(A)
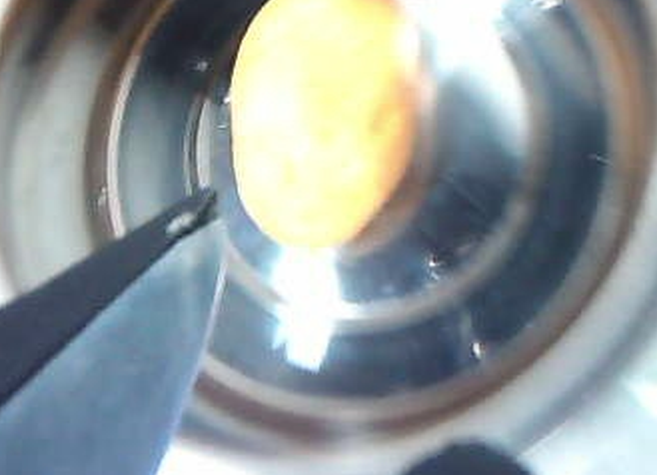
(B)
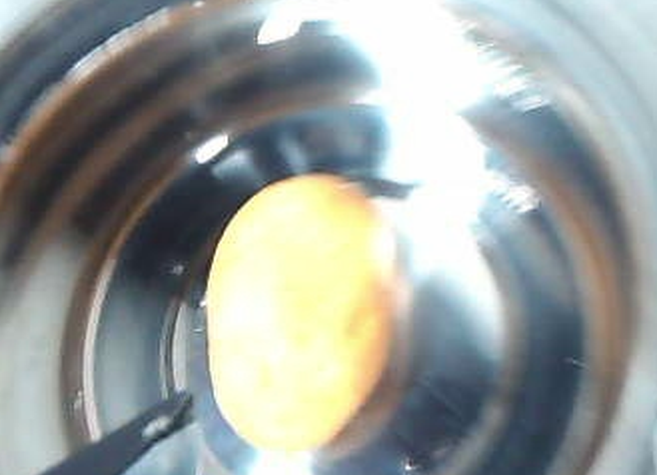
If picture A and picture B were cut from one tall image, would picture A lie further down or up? down
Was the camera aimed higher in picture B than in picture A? yes
